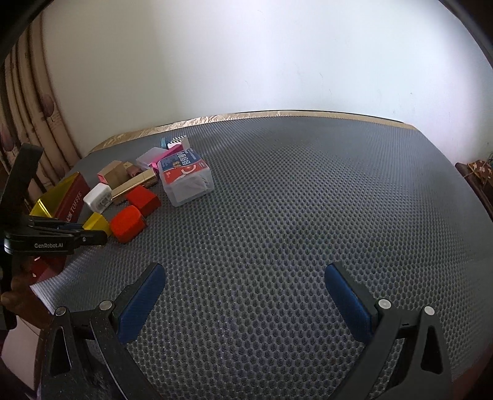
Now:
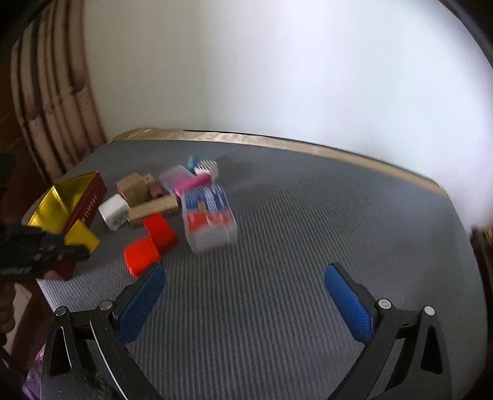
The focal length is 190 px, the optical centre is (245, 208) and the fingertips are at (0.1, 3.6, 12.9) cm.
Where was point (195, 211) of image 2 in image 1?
[170, 169]
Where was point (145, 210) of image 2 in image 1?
[126, 187]
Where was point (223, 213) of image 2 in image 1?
[197, 164]
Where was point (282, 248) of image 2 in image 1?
[258, 187]
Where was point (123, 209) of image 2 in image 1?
[105, 192]
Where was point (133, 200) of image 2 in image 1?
[114, 183]
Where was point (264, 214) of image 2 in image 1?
[237, 165]
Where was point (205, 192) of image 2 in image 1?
[178, 154]
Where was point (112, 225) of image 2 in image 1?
[97, 209]
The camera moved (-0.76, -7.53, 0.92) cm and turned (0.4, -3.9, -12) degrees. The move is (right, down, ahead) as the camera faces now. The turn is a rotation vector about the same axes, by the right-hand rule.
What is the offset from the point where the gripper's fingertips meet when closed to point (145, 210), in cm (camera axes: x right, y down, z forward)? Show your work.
Match in image 1: (126, 187)
Lens distortion: too large to triangulate
Depth by eye ≈ 26.6 cm
Right of the camera ≈ -15.6 cm
Down from the camera ≈ 0.3 cm
From the fingertips = (right, down, depth) - fingertips = (-15.6, 0.3, 26.6) - (0.1, 3.6, 12.9) = (-15.7, -3.3, 13.7) cm
Is that point where the fingertips would close? no
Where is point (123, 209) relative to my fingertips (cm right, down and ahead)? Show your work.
Match in image 1: (105, 192)
Lens distortion: too large to triangulate
Depth by eye ≈ 26.6 cm
Right of the camera ≈ -20.2 cm
Down from the camera ≈ 0.2 cm
From the fingertips = (right, down, depth) - fingertips = (-20.2, 0.2, 26.6) - (0.1, 3.6, 12.9) = (-20.3, -3.4, 13.7) cm
Is that point where the fingertips would close? no
